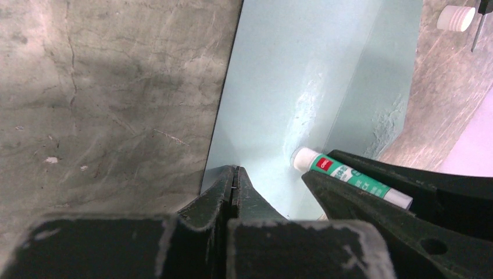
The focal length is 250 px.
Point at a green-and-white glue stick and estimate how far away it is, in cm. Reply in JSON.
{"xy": [308, 161], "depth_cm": 17.4}
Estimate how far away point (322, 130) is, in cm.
19.4
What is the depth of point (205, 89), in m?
0.118
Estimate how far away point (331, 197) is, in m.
0.155
